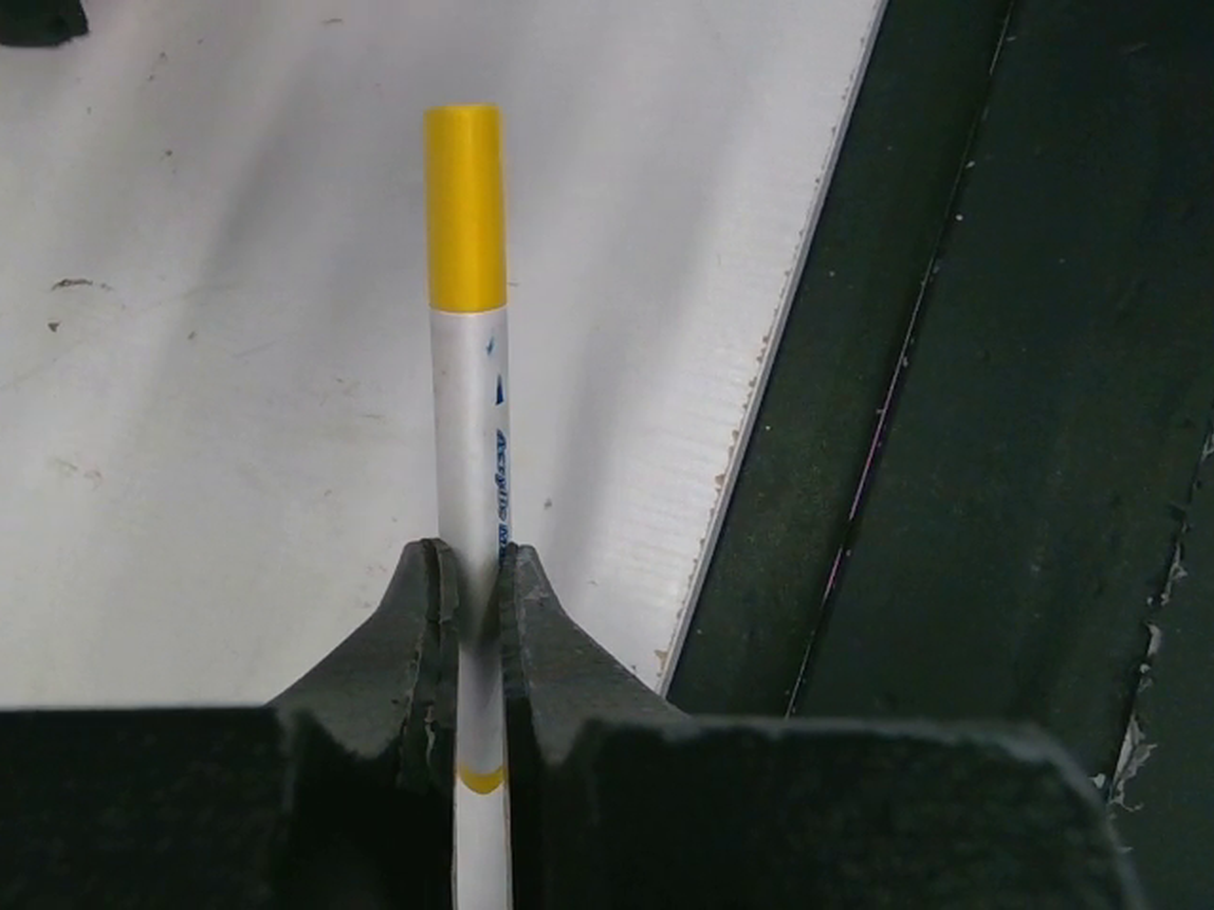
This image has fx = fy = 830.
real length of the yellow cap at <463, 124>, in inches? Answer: 1.2 inches.
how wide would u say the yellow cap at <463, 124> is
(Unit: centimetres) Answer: 1.2 centimetres.
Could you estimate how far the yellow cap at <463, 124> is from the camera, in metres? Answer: 0.121 metres.
